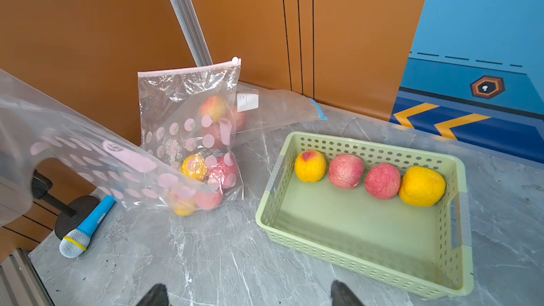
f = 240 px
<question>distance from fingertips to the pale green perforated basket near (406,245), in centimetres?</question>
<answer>42</answer>
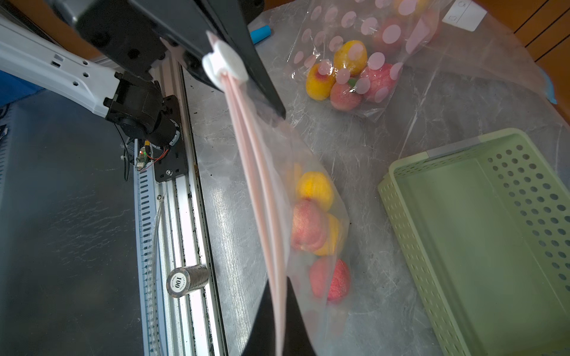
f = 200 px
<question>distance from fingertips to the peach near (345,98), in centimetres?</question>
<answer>36</answer>
